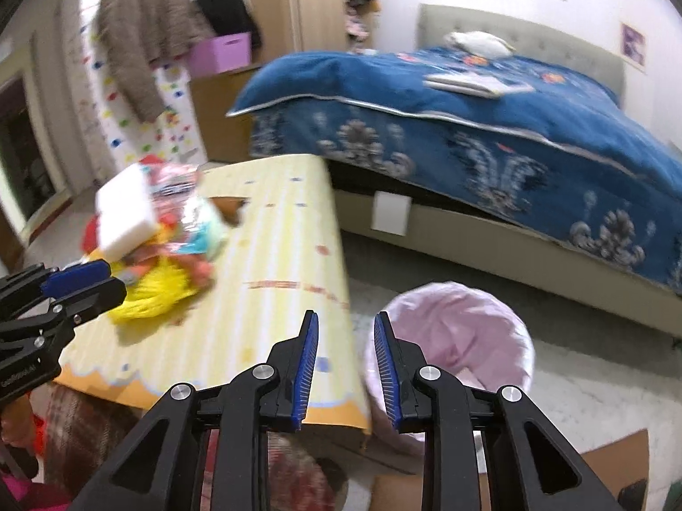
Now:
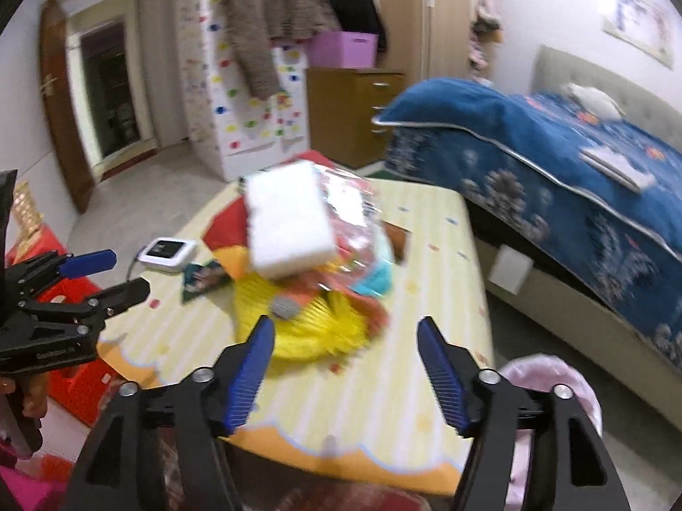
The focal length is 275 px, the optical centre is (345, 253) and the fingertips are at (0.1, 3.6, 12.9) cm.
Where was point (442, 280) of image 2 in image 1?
[273, 230]
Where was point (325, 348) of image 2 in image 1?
[161, 303]
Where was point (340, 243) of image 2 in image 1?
[163, 219]
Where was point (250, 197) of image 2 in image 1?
[99, 205]
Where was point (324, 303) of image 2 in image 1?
[156, 269]
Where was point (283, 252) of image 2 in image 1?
[115, 235]
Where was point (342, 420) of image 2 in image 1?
[183, 361]
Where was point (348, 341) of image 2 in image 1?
[177, 293]
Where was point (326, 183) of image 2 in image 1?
[155, 177]
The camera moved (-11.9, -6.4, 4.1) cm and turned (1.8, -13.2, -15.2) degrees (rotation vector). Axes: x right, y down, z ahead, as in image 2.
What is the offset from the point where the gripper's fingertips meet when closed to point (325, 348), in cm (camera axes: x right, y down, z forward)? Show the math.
Same point in image 1: (161, 303)
Lens distortion: too large to triangulate
Depth ≈ 22.3 cm
Right of the camera ≈ -1.7 cm
Down from the camera ≈ 8.0 cm
Offset = (right, down, depth) - fingertips = (-1.7, 8.0, 22.3) - (0.1, 3.6, 12.9) = (-1.8, 4.4, 9.4) cm
Is that point where the fingertips would close? no
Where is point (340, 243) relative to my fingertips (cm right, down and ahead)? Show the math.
Same point in image 1: (163, 219)
Lens distortion: too large to triangulate
Depth ≈ 26.6 cm
Right of the camera = (x - centre x) * depth / focal length = (340 - 345) * 26.6 / 275 = -0.5 cm
Down from the camera = (y - centre y) * depth / focal length = (243 - 253) * 26.6 / 275 = -1.0 cm
Offset = (right, down, depth) - fingertips = (-0.5, -1.0, 26.6) - (0.1, 3.6, 12.9) = (-0.6, -4.6, 13.7) cm
Is that point where the fingertips would close? no
